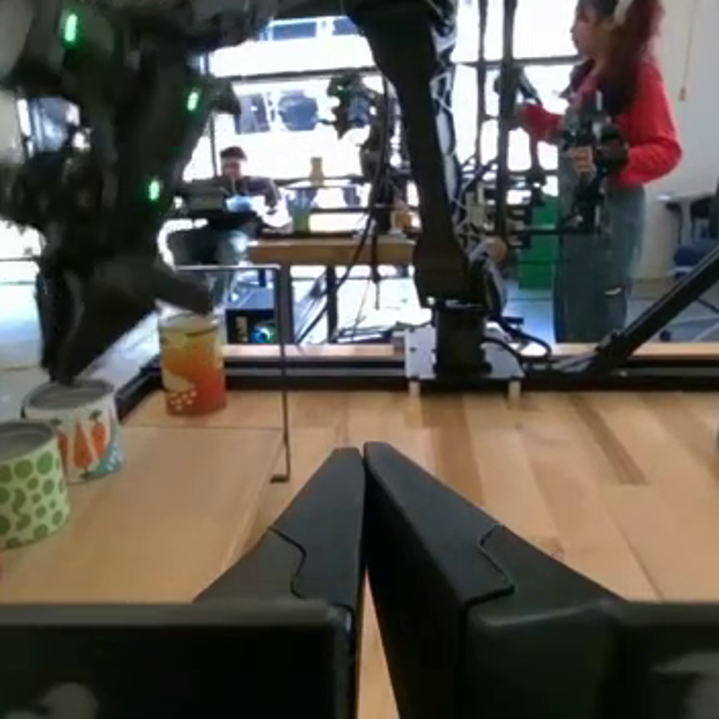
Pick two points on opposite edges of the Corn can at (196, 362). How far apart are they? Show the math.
Physical size ≈ 6.6 cm
Edges: (160, 367), (223, 360)
Size in the image = √((223 − 160)² + (367 − 360)²) = 63 px
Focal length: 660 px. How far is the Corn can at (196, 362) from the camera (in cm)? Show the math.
Depth = focal length × physical size / size in the image = 660 × 6.6 / 63 = 69.1 cm
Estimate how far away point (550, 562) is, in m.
0.067
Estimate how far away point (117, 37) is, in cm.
35.6
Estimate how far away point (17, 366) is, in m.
3.452
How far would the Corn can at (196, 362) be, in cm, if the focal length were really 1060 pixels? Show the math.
Depth = focal length × physical size / size in the image = 1060 × 6.6 / 63 = 111.0 cm
